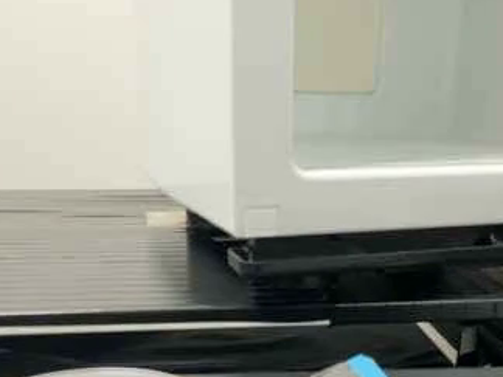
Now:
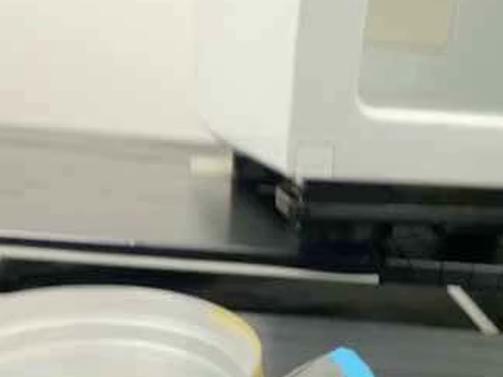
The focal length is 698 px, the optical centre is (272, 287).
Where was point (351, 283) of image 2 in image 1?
[305, 328]
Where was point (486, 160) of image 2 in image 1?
[415, 205]
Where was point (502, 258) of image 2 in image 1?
[441, 291]
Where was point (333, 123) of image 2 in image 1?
[273, 186]
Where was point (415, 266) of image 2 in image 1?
[362, 308]
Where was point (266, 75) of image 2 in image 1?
[208, 145]
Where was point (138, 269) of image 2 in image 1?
[105, 334]
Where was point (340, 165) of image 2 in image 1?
[284, 222]
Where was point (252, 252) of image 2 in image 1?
[210, 309]
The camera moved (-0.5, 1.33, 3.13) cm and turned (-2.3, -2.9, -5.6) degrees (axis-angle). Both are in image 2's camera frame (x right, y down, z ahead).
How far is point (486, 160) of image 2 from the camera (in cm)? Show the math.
Same point in image 1: (415, 205)
Lens distortion: small
Without the rotation = (415, 205) rotated by (2.3, 2.9, 5.6) degrees = (462, 192)
Shift in y = 192 - 160 = 32 px
Pixels from centre = 192 - 287 = -95 px
Depth = (focal length × move down - pixels from centre × move ahead) / shift = (698 × 1.33 - (-95) × 3.13) / 32 = (928.34 - (-297.35)) / 32 = 1225.69 / 32 = 38.3 cm
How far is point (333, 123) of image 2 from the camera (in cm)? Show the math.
Same point in image 1: (273, 186)
Lens distortion: small
Without the rotation = (273, 186) rotated by (2.3, 2.9, 5.6) degrees = (320, 159)
Shift in y = 159 - 123 = 36 px
Pixels from centre = 159 - 287 = -128 px
Depth = (focal length × move down - pixels from centre × move ahead) / shift = (698 × 1.33 - (-128) × 3.13) / 36 = (928.34 - (-400.64)) / 36 = 1328.98 / 36 = 36.9 cm
